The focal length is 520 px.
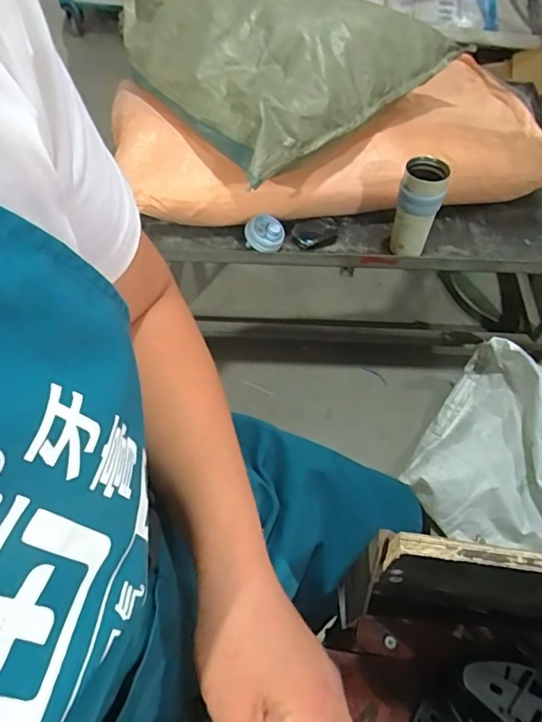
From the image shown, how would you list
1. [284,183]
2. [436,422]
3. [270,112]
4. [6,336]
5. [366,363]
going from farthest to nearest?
1. [366,363]
2. [436,422]
3. [284,183]
4. [270,112]
5. [6,336]

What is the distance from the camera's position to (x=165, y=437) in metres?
0.303

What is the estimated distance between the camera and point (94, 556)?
194mm

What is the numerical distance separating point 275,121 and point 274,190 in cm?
16.2

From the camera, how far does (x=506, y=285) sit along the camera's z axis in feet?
4.530

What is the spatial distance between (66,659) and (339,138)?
3.352ft

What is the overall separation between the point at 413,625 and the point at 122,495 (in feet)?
0.980

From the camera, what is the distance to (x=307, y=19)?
970mm

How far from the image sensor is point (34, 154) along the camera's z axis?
0.171 meters

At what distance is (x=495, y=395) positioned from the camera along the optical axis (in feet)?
4.150

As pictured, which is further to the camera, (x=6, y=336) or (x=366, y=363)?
(x=366, y=363)

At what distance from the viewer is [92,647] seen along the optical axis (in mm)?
192

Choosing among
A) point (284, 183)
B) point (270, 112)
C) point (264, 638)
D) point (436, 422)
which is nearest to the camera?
point (264, 638)

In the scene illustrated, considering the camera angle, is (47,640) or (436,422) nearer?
(47,640)

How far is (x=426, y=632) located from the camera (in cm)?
39.5

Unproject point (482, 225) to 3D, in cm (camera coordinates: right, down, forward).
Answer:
(47.7, -30.6, 117.1)

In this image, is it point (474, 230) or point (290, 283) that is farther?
point (290, 283)

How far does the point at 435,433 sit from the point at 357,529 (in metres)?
0.808

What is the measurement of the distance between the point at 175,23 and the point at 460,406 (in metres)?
1.054

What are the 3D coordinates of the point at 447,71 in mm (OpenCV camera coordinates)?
(420, -686, 1234)

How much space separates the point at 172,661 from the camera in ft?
1.027

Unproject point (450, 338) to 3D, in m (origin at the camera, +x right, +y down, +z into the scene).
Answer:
(0.451, -0.058, 1.301)

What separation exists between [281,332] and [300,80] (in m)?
0.595
